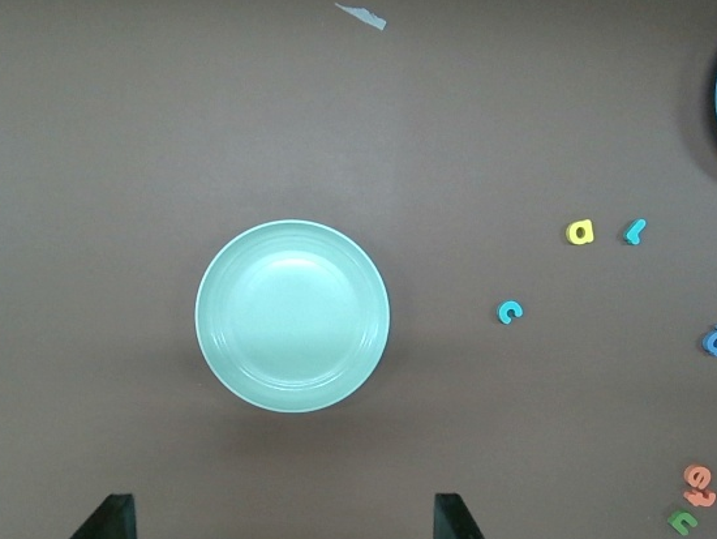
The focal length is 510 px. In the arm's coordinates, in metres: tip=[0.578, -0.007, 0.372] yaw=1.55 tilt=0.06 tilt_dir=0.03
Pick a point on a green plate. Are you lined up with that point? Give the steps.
Green plate: at (292, 316)
Where the gripper would land: (307, 319)
Gap right in the picture ≈ -0.016 m
Gap up in the picture ≈ 0.005 m
Picture right, in the arm's axes = (cos(yaw), sin(yaw)) = (cos(1.55), sin(1.55)) = (0.021, 1.000)
Picture up, in the arm's axes = (-sin(yaw), cos(yaw)) = (-1.000, 0.021)
Move = gap right × picture right + gap up × picture up = -0.016 × (0.021, 1.000) + 0.005 × (-1.000, 0.021) = (-0.005, -0.016) m
New position = tip + move = (0.578, -0.007) + (-0.005, -0.016) = (0.573, -0.023) m
Distance to move = √((-0.005)² + (-0.016)²) = 0.017 m
Lined up (within 0.02 m)? 0.017 < 0.02, so yes
